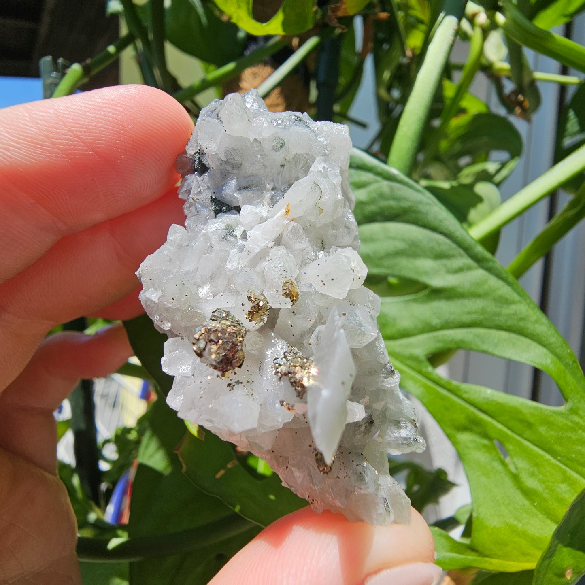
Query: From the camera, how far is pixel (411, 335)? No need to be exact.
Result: about 10 centimetres
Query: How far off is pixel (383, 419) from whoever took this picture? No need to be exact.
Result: about 8 centimetres
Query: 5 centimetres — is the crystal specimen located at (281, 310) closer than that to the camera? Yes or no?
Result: no
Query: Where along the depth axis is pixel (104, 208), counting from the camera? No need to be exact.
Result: about 9 centimetres
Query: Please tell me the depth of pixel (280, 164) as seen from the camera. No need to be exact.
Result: about 8 centimetres
